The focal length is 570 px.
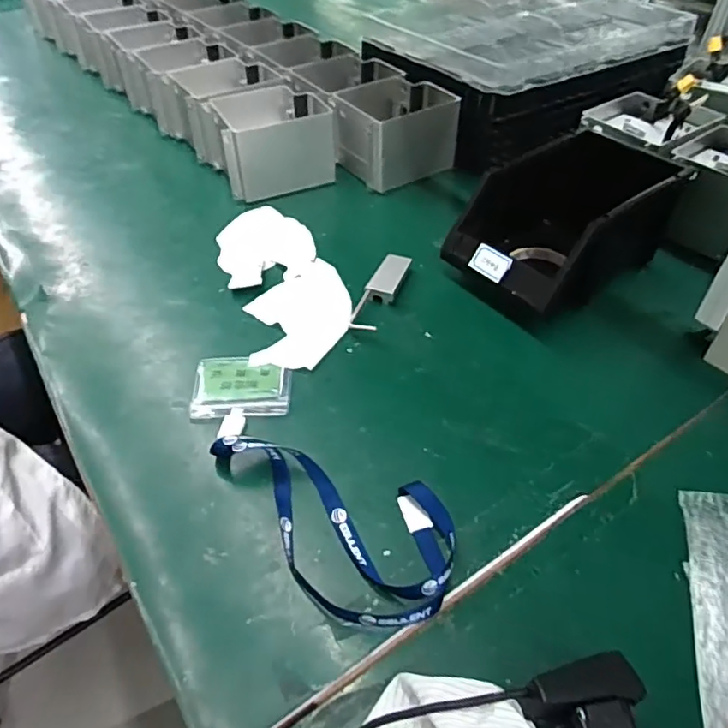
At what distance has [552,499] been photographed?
48.9 centimetres

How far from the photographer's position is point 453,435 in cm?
54.6

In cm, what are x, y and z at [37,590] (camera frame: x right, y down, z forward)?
(-40.7, 28.2, 71.0)

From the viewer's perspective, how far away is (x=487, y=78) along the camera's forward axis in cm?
81.7

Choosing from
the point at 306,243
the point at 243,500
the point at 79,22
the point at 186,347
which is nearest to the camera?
the point at 243,500

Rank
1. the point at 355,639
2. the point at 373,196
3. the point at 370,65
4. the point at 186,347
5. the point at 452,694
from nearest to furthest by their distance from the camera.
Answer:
the point at 452,694
the point at 355,639
the point at 186,347
the point at 373,196
the point at 370,65

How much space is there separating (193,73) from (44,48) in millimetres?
613

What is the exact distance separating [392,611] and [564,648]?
12.7 cm

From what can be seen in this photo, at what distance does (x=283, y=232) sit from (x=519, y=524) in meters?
0.47

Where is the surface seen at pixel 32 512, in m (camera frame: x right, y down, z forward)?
(-0.412, 0.185, 0.709)

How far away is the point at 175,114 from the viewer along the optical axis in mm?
921

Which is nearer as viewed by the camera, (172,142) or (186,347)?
(186,347)

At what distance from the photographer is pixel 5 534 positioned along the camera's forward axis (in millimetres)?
679

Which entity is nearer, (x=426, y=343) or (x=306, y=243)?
(x=426, y=343)

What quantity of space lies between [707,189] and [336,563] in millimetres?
643

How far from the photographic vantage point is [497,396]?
0.58 meters

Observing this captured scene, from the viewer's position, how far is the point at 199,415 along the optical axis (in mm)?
550

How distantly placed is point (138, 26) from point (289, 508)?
3.418 ft

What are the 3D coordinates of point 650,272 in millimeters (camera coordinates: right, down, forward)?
(365, -116, 726)

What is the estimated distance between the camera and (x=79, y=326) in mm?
618

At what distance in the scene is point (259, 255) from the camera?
28.58 inches

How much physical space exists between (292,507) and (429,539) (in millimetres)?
119
